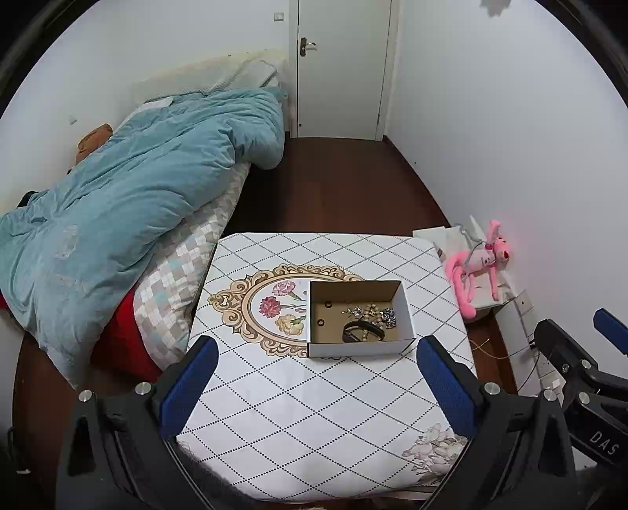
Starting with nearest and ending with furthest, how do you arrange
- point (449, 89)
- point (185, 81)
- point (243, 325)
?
point (243, 325) < point (449, 89) < point (185, 81)

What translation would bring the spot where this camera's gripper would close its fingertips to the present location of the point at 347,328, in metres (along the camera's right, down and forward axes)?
(0.058, 0.078, 0.298)

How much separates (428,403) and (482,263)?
0.701 metres

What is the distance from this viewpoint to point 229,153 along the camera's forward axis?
26.09 inches

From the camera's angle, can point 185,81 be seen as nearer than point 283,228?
No

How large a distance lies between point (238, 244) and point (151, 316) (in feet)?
0.893

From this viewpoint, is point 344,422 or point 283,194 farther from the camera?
point 283,194

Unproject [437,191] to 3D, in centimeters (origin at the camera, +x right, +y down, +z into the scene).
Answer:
(76.3, -47.3, 132.2)

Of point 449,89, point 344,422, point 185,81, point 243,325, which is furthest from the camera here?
point 185,81

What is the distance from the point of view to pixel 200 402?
1.104 ft

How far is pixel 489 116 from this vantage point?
0.707m

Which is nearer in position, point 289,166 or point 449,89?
point 449,89

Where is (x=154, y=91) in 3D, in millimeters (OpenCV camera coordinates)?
(-1497, -1621, 1402)

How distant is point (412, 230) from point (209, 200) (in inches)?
43.08

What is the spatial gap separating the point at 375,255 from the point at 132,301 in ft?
1.845

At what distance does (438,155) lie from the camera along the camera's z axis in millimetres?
1239

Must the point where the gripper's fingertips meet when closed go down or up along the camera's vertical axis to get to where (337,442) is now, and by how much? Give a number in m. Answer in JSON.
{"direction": "down", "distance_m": 0.245}

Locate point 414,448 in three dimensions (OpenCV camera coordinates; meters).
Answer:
(0.165, 0.304, 0.294)

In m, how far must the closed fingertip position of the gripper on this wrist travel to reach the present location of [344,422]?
0.301

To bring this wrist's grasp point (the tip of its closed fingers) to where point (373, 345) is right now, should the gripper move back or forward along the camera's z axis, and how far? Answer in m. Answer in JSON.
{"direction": "forward", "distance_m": 0.236}

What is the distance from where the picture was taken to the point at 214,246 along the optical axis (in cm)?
59.1

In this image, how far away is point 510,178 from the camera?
26.96 inches

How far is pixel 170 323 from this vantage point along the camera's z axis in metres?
0.420

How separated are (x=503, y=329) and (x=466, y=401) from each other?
1060 millimetres

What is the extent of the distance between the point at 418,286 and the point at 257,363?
375 millimetres

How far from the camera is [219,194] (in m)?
0.677

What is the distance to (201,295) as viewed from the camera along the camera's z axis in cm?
47.9
